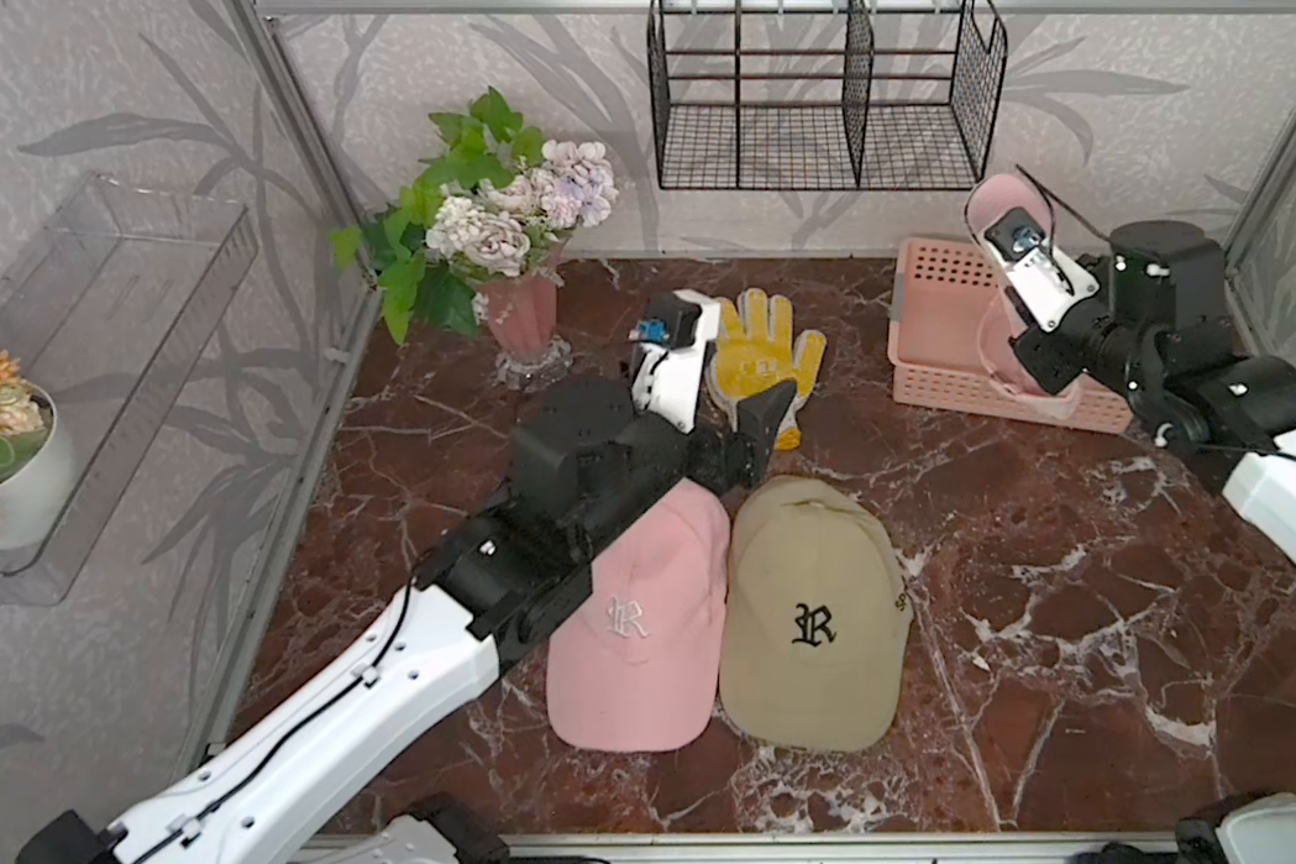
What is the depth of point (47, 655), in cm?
72.8
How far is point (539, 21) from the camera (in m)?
1.008
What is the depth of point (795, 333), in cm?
114.2
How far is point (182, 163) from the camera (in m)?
0.894
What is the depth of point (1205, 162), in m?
1.164
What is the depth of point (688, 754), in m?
0.823
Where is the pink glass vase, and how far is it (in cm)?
(533, 356), 107.1 cm
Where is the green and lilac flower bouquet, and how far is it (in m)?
(494, 200), 0.866 m
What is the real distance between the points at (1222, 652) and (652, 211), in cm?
83.0
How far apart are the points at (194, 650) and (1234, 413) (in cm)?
95.7
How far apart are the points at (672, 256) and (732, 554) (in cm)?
48.6
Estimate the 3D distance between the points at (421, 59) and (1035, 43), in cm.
70.3
